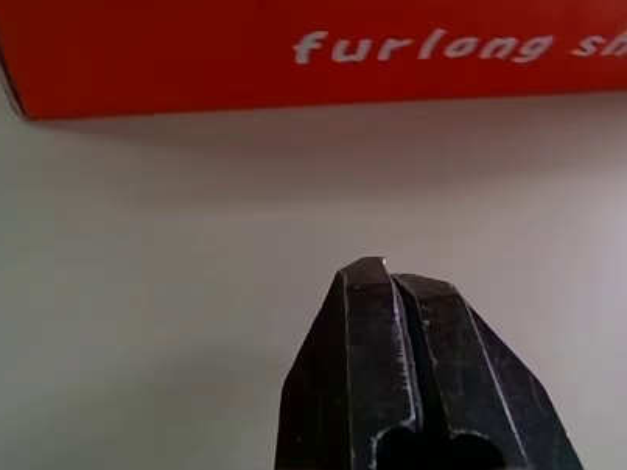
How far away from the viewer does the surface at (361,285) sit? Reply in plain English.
The surface at (361,285) is at a depth of 3.2 inches.

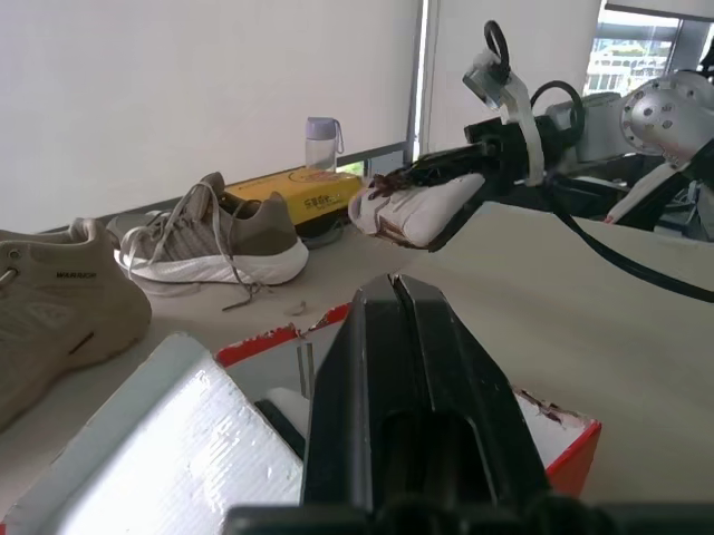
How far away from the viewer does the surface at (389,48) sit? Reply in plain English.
The surface at (389,48) is at a depth of 46.3 inches.

